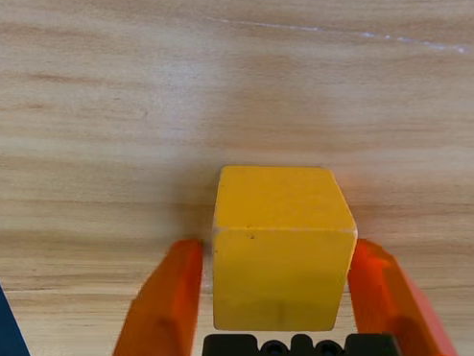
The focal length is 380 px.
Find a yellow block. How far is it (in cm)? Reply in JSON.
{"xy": [285, 230], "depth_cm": 10.0}
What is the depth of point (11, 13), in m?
0.104
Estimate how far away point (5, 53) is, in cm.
11.0
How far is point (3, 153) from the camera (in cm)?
12.6
